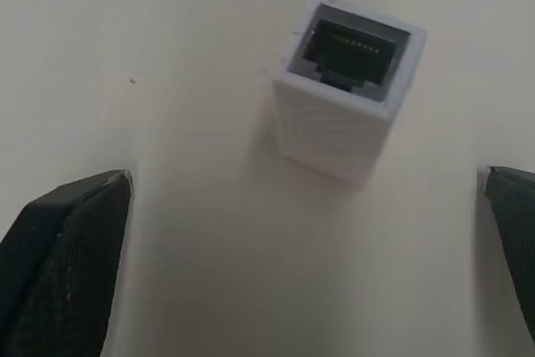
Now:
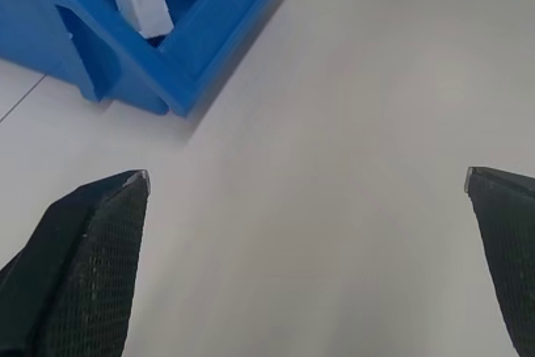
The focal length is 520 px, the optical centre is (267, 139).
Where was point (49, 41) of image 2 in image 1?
out of view
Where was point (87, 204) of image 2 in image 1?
on the gripper
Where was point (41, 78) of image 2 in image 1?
out of view
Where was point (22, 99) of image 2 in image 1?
out of view
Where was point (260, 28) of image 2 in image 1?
out of view
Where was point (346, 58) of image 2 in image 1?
out of view
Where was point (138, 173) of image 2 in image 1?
on the gripper
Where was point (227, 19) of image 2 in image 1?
out of view
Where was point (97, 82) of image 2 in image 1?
out of view
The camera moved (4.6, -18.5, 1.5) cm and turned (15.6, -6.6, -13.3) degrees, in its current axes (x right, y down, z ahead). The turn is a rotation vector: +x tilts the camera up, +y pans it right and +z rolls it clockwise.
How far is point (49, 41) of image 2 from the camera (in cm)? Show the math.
In image 1: out of view, so can't triangulate
Depth by eye ≈ 25.7 cm
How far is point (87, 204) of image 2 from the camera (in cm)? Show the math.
In image 1: it moves with the camera, so can't triangulate
Depth by eye ≈ 7.9 cm
